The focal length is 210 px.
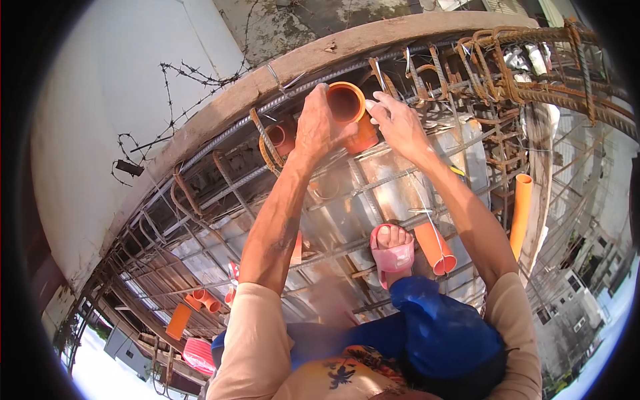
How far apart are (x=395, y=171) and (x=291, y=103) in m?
0.351

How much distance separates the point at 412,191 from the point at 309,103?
1.044 feet

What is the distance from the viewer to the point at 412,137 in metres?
0.269

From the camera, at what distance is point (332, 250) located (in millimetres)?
484

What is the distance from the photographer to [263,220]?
0.293 meters

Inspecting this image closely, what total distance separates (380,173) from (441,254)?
26.6 cm

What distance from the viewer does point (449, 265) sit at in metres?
0.464

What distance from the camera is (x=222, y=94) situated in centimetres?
29.8

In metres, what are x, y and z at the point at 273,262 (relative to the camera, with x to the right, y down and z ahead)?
(-0.084, 0.084, 0.274)

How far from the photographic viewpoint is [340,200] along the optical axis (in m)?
0.477

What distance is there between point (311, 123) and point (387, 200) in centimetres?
26.0

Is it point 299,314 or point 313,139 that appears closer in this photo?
point 313,139

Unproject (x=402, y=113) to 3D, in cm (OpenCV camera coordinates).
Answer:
(10.2, -13.2, 27.1)

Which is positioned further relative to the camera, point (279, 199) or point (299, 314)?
point (299, 314)

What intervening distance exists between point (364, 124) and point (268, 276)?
37.1 centimetres

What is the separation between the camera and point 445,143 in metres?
0.408

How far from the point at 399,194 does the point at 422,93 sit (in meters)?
0.234

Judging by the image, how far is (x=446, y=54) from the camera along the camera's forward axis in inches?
13.03

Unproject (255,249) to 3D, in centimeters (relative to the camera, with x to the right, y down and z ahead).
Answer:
(-10.8, 6.5, 26.7)

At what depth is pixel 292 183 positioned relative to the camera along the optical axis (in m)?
0.320
